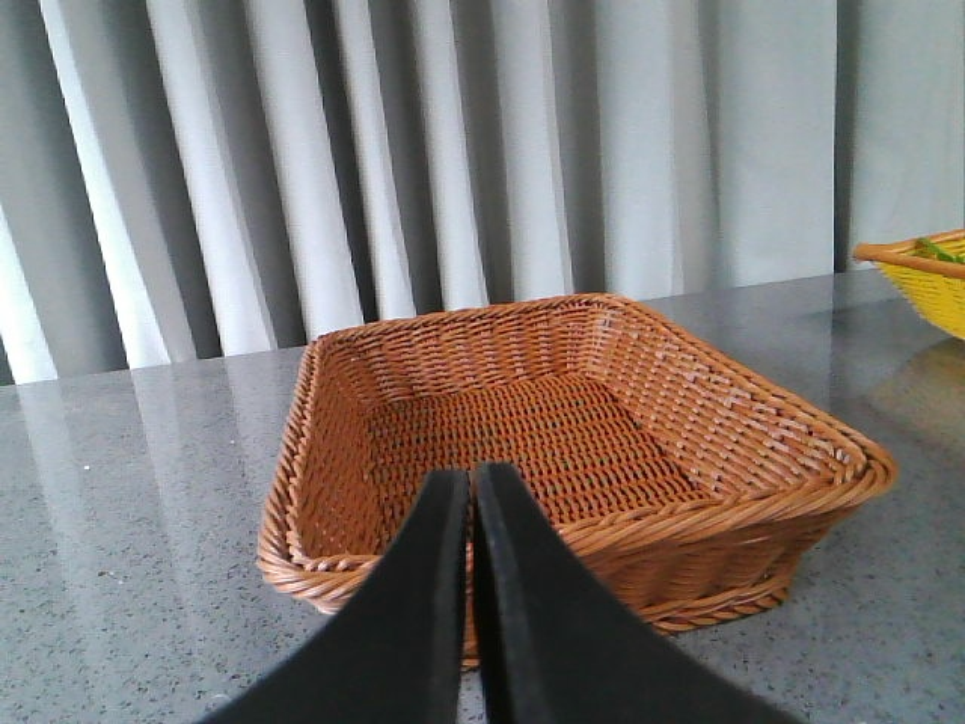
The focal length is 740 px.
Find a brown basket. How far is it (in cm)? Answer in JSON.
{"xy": [685, 474], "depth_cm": 39.5}
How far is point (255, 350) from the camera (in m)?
0.760
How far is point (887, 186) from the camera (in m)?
0.793
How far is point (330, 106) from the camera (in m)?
0.725
